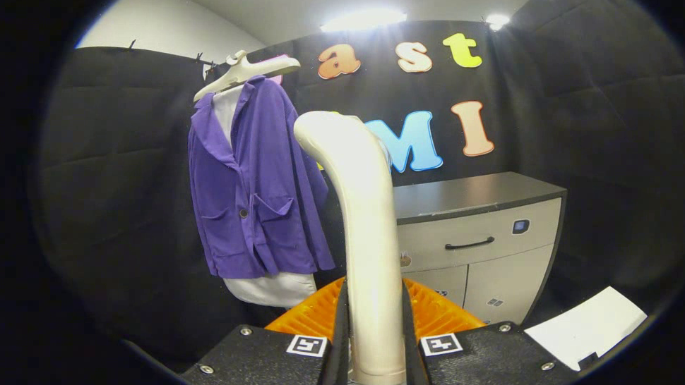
How far is the grey cabinet seen at 479,248 from the purple jacket seen at 253,192?
Options: 52.3 cm | 30.5 cm | 154.0 cm | 89.8 cm
-> 52.3 cm
Checking: how far is the garment steamer seen at 363,234 from my camera right now?
Options: 13.0 cm | 48.8 cm | 25.2 cm
-> 13.0 cm
If I'm looking through this camera, how far away is the spot at pixel 337,68?
Options: 102.2 cm | 56.0 cm
-> 102.2 cm
Estimate depth: the grey cabinet seen at 479,248.
Options: 41.7 cm | 23.0 cm | 12.7 cm | 75.5 cm
-> 41.7 cm
